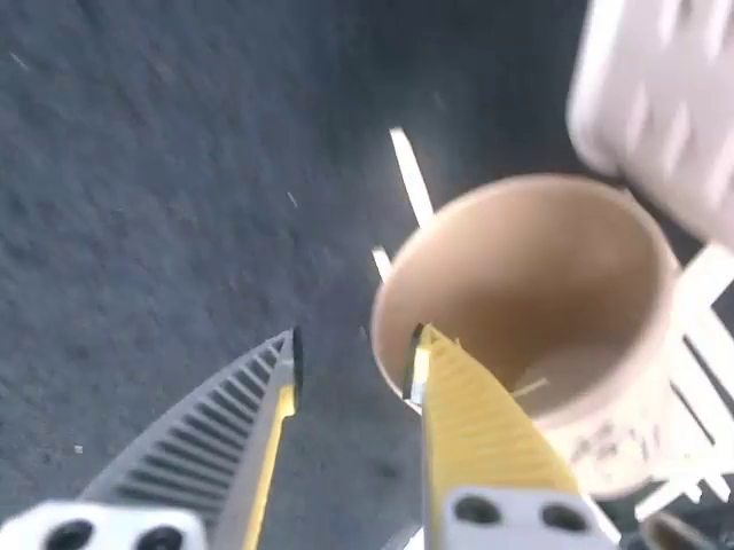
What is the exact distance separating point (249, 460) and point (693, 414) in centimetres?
22.6

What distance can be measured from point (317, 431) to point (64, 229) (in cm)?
12.4

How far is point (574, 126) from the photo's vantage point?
157 mm

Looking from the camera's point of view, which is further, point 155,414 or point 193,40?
point 155,414

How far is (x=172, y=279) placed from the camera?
175mm

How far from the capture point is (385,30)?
0.454 feet

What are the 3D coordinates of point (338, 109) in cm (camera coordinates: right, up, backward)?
(-0.4, 4.5, -14.9)

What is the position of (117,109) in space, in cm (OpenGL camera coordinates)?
(-6.4, 4.3, -14.3)

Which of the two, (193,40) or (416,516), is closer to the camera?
(193,40)

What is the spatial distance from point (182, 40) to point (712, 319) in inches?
8.32

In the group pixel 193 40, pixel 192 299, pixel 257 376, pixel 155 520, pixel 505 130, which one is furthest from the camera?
pixel 192 299

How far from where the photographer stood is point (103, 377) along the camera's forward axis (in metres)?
0.194

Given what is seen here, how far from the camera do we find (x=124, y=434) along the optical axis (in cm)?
21.1

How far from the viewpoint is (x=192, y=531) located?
7.2cm

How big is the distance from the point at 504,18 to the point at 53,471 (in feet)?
0.783

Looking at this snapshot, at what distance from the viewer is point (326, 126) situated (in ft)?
0.496

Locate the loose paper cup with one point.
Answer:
[528, 309]

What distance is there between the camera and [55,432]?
0.207 m
